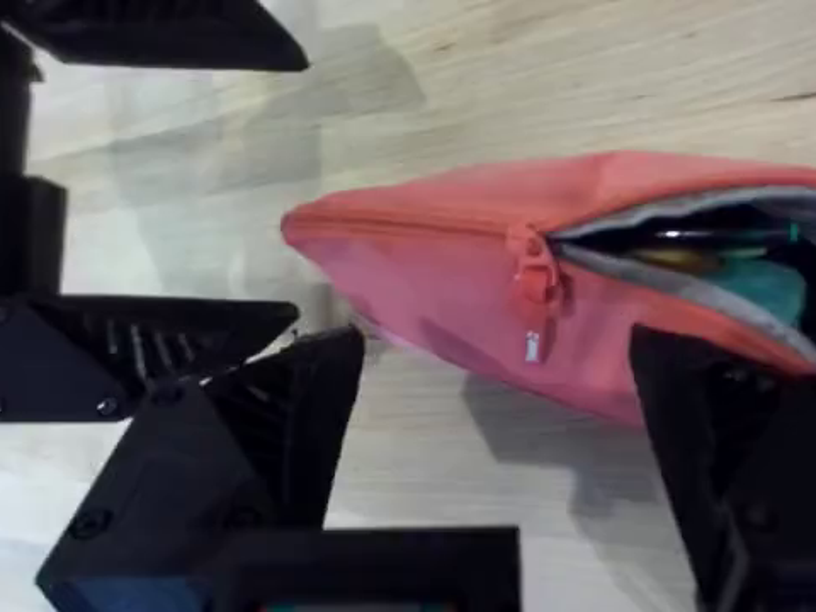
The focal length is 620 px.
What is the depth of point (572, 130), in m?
0.283
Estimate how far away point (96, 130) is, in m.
0.428
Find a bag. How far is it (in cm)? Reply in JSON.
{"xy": [475, 255], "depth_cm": 20.5}
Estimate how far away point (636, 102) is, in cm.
27.1
